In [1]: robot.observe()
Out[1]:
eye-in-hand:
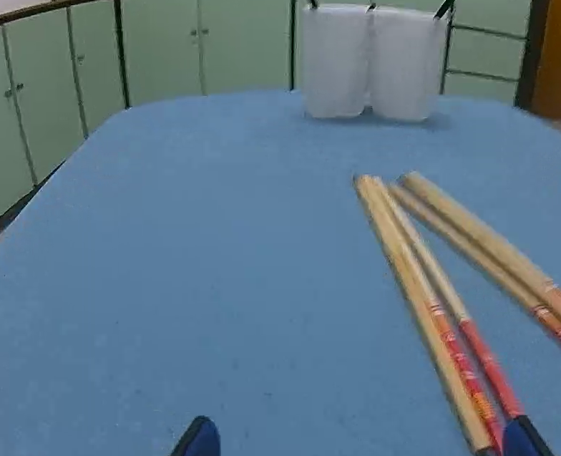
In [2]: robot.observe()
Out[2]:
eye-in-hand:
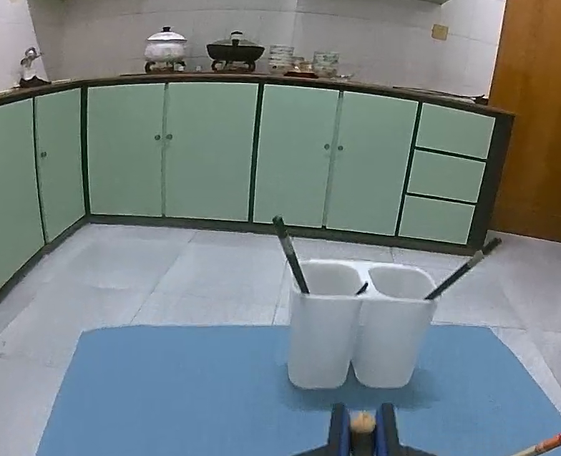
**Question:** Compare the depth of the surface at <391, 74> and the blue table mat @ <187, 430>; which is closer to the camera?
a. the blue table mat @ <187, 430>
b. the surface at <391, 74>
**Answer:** a

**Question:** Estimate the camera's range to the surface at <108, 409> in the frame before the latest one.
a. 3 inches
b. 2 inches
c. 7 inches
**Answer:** c

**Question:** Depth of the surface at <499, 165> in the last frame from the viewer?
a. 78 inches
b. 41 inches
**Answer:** a

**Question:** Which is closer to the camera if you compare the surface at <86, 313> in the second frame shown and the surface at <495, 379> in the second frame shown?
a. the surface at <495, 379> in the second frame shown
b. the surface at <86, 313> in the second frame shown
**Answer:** a

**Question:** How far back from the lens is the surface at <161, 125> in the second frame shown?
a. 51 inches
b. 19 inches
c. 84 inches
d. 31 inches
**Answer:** c

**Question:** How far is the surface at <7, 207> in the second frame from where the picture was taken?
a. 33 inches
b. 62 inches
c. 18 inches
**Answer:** b

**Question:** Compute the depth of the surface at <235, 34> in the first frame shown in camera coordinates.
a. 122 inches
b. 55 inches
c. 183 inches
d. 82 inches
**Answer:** d

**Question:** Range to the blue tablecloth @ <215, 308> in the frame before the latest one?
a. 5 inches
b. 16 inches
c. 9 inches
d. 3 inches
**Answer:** c

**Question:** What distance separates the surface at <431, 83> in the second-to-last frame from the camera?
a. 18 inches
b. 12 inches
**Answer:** a

